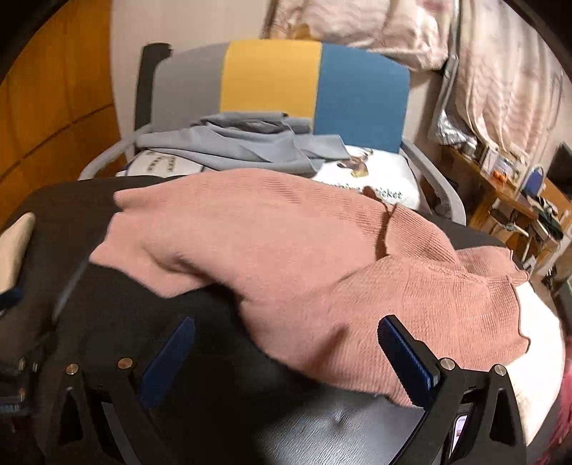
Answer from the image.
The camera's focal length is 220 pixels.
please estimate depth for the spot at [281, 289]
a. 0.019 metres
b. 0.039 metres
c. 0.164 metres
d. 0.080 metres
c.
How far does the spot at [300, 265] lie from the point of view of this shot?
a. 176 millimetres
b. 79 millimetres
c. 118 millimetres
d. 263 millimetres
a.
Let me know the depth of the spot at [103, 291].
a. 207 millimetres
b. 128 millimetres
a.
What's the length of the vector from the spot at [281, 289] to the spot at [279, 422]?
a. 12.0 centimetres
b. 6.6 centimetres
a.
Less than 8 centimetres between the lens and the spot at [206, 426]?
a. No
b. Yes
a.
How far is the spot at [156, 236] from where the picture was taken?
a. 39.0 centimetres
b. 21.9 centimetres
b.
